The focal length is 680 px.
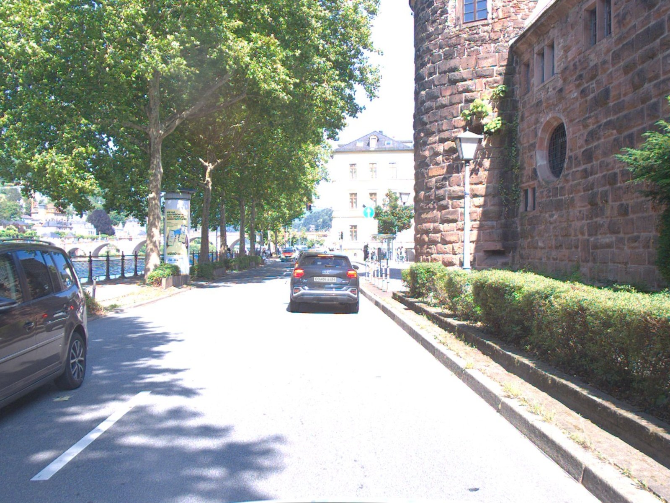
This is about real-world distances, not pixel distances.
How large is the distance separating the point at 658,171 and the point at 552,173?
11.4 metres

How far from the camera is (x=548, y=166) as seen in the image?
76.9ft

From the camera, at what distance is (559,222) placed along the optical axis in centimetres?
2170

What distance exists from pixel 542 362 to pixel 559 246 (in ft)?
49.6

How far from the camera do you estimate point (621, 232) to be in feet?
57.5

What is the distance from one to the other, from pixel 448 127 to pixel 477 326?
1682 cm

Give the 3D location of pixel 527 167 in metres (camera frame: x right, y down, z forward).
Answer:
(7.05, -2.93, 24.76)

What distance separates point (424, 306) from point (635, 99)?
7.39 m

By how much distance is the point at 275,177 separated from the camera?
64.2 metres

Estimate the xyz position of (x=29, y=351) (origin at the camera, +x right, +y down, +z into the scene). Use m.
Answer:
(-2.88, 0.89, 6.35)

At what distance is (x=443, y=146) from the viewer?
2711 centimetres

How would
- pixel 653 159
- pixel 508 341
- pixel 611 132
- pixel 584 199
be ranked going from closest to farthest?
1. pixel 508 341
2. pixel 653 159
3. pixel 611 132
4. pixel 584 199

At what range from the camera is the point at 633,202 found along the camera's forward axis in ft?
55.3

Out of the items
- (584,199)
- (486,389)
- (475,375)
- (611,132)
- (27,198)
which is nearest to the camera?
(486,389)

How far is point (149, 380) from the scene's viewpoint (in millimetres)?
8066

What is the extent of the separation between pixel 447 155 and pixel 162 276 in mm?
12087

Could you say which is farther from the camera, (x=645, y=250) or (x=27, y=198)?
(x=27, y=198)

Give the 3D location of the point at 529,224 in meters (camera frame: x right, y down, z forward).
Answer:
(7.04, -0.95, 24.52)

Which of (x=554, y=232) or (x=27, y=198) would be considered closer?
(x=554, y=232)

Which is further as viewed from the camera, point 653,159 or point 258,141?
point 258,141

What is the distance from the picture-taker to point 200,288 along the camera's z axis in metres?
29.2

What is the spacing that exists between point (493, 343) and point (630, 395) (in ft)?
10.5

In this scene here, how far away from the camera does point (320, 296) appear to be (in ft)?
54.3
